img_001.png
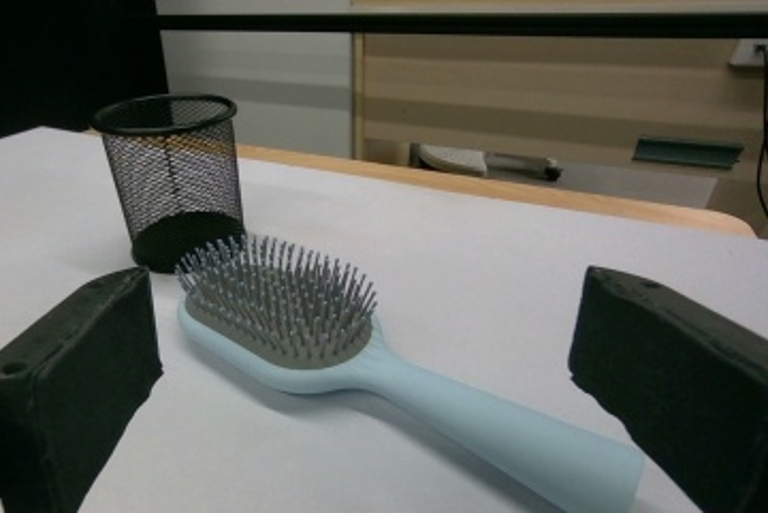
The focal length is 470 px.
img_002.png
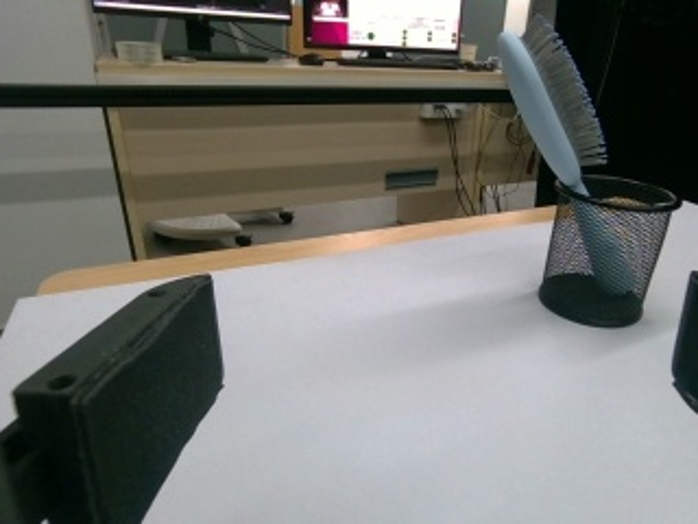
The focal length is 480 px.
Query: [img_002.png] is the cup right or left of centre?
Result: right
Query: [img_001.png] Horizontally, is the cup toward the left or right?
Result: left
